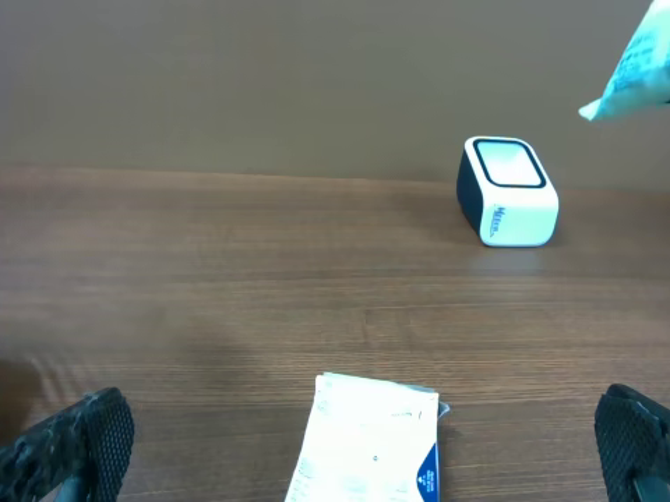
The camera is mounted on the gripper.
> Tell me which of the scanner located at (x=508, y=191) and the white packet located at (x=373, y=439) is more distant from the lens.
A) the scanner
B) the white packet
A)
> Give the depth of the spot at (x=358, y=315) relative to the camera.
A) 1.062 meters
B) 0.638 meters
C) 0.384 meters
C)
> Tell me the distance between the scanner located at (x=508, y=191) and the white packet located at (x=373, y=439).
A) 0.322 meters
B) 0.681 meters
A)
